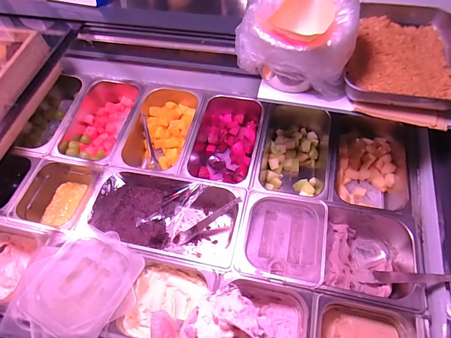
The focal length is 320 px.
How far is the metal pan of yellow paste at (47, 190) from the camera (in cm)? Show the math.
Edge pixels: (16, 215), (101, 169)
Actual span: about 22.2 cm
Span in pixels = sqrt((101 - 16)^2 + (215 - 169)^2) = 97 px
Distance = focal length * actual span / span in pixels = 320 * 22.2 / 97 = 73.2 cm
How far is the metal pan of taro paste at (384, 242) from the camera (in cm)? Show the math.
Edge pixels: (328, 205), (423, 311)
Actual span: about 27.8 cm
Span in pixels = sqrt((423 - 328)^2 + (311 - 205)^2) = 142 px
Distance = focal length * actual span / span in pixels = 320 * 27.8 / 142 = 62.6 cm
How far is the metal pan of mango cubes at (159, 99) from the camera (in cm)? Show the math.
Edge pixels: (166, 88), (140, 168)
Actual span: about 21.6 cm
Span in pixels = sqrt((166 - 140)^2 + (168 - 88)^2) = 84 px
Distance = focal length * actual span / span in pixels = 320 * 21.6 / 84 = 82.3 cm
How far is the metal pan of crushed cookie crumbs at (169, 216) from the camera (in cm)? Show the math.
Edge pixels: (95, 198), (237, 231)
Actual span: about 31.7 cm
Span in pixels = sqrt((237 - 95)^2 + (231 - 198)^2) = 146 px
Distance = focal length * actual span / span in pixels = 320 * 31.7 / 146 = 69.5 cm
